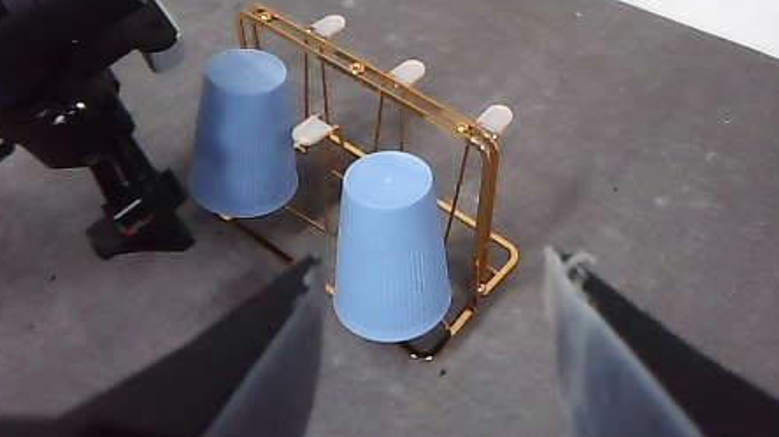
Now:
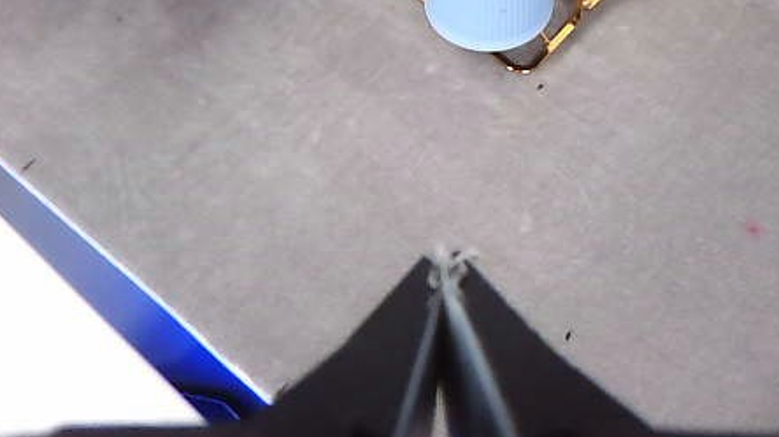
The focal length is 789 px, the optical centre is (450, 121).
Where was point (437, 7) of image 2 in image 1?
[343, 303]
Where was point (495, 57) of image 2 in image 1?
[399, 346]
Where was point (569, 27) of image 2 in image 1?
[467, 313]
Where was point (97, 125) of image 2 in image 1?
out of view
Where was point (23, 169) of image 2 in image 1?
out of view
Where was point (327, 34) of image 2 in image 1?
hidden
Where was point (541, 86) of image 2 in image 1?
[443, 372]
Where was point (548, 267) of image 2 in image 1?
out of view
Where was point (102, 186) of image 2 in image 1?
out of view
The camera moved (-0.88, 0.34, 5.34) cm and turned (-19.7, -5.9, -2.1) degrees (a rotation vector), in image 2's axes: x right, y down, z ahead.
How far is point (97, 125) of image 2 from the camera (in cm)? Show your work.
Same point in image 1: out of view, so can't triangulate
Depth by eye ~ 50.1 cm
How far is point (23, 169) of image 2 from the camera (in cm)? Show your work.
Same point in image 1: out of view, so can't triangulate
Depth by eye ~ 48.4 cm
